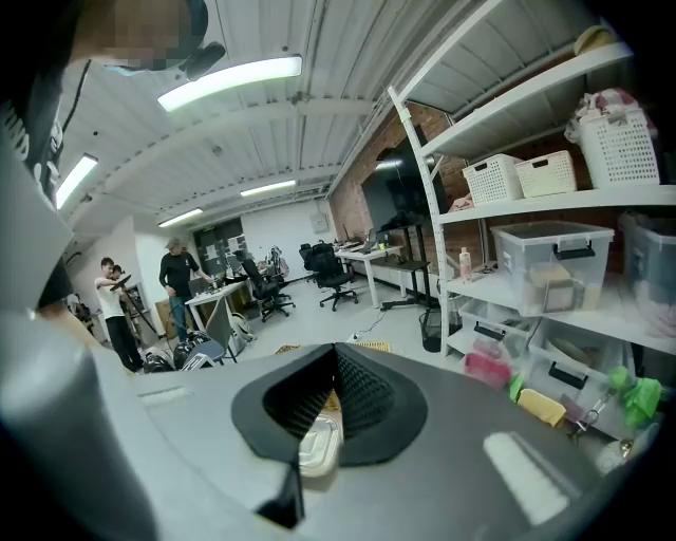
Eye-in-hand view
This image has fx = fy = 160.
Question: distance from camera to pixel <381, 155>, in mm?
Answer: 1380 mm

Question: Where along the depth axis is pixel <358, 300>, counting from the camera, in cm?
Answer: 245.6 cm

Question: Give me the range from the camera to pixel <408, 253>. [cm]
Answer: 165.2 cm

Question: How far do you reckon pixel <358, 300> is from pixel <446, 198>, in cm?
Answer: 189.4 cm

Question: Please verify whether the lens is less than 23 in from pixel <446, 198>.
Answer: No

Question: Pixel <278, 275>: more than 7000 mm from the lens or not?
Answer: No

